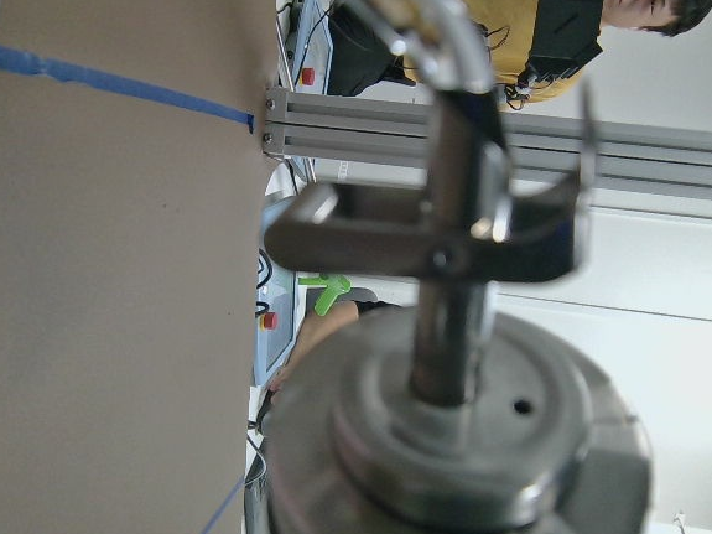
If you stretched a string from the spot at (219, 146) straight to the spot at (229, 15), how long would it be? A rough figure will do. Reply in plain English. -> In the real scene, the spot at (219, 146) and the spot at (229, 15) are separated by 11 centimeters, point to point.
Say whether the spot at (216, 222) is located less than 40 centimeters from the camera that shot this. -> Nope
For this image, is the camera closer to the spot at (219, 146) or not, when compared with the spot at (171, 46)? -> Nope
For this image, determine the depth of the spot at (178, 486). A rough figure will do. Reply in plain English. -> Along the camera's viewing axis, the spot at (178, 486) is 48 centimeters out.
How far from the spot at (171, 46) is the spot at (216, 222)? A rough figure will do. Reply in plain English. -> Measured point to point, the spot at (216, 222) and the spot at (171, 46) are 16 centimeters apart.
What distance separates the spot at (282, 451) from the camera? A rough figure will do. Reply in plain English. -> The depth of the spot at (282, 451) is 14 centimeters.
